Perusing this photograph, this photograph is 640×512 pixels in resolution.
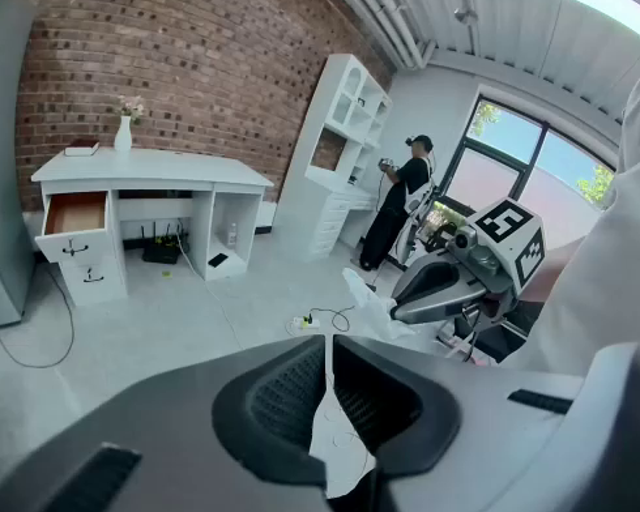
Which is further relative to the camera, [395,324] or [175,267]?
[175,267]

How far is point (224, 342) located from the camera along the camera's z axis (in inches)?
44.21

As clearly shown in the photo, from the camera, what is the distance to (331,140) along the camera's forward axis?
7.372 ft

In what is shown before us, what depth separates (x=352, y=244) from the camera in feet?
9.555

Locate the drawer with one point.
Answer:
(76, 212)

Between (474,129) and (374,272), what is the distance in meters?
2.652

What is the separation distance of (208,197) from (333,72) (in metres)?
1.710

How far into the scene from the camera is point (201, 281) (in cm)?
144.4

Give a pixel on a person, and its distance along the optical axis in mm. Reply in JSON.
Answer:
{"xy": [392, 209], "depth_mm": 2123}

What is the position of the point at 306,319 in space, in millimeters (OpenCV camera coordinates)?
(-108, 492, 1502)

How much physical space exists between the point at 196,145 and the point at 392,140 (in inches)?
100.64

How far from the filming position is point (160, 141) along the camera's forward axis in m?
1.140

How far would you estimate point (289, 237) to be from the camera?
222.0 centimetres

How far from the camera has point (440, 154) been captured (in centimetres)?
224.5

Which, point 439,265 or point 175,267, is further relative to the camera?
point 175,267

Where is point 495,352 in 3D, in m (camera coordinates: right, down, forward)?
(1.529, 0.895, 1.292)

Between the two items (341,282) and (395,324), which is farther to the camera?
(341,282)

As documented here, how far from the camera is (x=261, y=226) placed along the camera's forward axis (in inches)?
93.18

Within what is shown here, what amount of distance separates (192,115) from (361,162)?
2.138 meters
